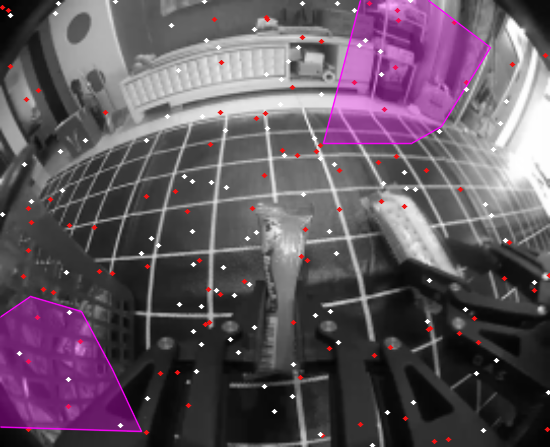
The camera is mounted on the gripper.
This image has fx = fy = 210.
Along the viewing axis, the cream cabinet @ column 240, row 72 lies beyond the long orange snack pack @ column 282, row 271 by 0.901 m.
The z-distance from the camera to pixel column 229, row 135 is 0.220 m.
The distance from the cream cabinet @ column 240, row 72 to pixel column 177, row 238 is 1.291 m.
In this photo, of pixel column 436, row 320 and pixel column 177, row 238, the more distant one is pixel column 177, row 238.
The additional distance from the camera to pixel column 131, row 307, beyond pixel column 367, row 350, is 0.054 m.
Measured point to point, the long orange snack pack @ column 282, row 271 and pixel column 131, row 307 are 0.114 m apart.
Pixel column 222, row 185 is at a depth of 0.179 m.
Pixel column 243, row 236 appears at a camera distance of 0.152 m.
